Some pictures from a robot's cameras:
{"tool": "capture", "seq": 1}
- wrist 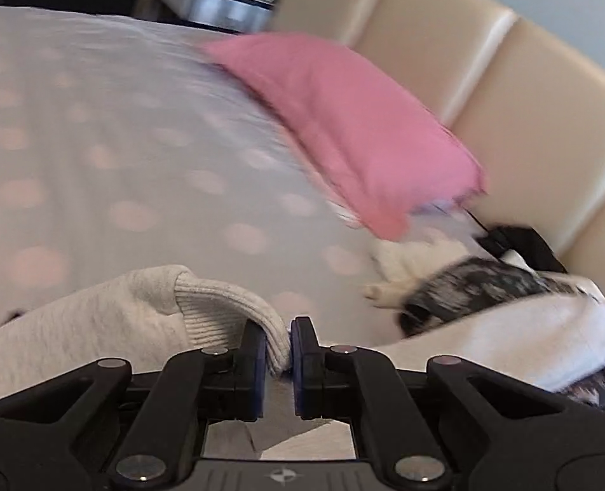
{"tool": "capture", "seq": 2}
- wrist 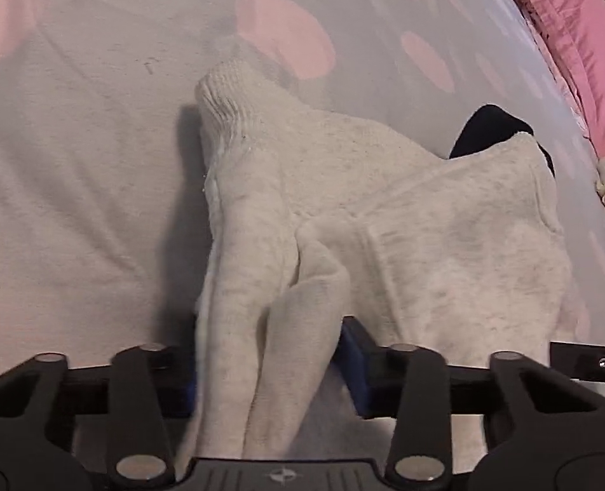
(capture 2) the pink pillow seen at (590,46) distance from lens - 886 mm
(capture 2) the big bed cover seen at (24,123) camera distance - 138 mm
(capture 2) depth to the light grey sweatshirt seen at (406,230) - 160 mm
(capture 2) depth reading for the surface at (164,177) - 168 mm
